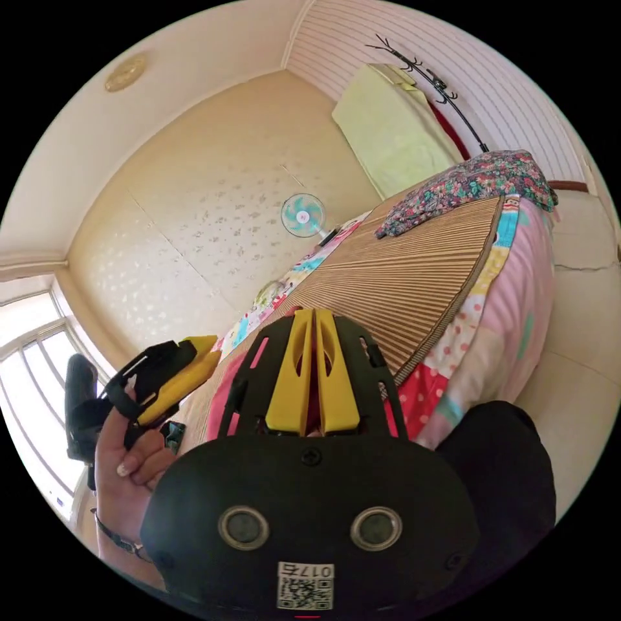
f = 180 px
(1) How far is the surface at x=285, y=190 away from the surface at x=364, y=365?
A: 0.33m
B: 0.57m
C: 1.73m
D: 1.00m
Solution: C
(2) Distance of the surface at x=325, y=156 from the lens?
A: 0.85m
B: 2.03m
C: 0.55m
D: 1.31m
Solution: D
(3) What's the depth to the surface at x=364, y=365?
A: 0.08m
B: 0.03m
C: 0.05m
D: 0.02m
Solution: A
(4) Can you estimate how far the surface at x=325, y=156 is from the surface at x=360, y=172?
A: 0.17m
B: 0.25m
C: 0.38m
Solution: C
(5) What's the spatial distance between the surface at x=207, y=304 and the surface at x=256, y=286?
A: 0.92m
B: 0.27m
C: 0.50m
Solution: C
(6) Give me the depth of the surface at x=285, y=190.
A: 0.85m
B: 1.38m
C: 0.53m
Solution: B
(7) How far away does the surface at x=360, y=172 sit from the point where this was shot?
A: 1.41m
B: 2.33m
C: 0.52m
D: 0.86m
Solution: A
